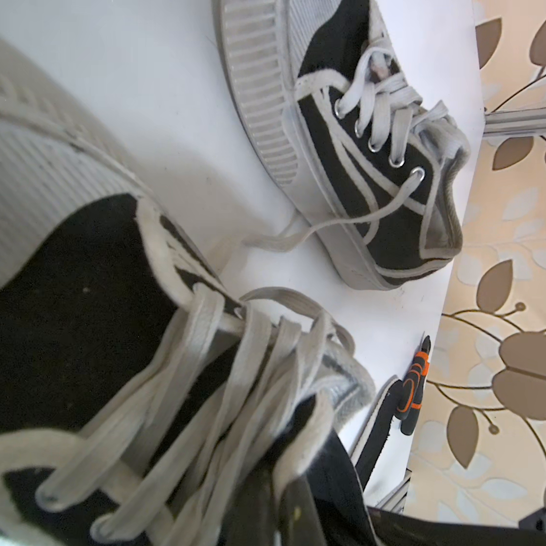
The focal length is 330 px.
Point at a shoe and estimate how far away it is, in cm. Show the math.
Pixel: (364, 157)
Edge pixels: (256, 151), (455, 123)
Apparent span = sqrt((455 - 256)^2 + (151 - 123)^2) = 201 px
Actual span: about 11.2 cm
Distance from the camera = focal length * actual span / apparent span = 330 * 11.2 / 201 = 18.4 cm
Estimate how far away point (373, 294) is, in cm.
34.7
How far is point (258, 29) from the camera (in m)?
0.132
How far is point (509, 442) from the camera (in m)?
0.613
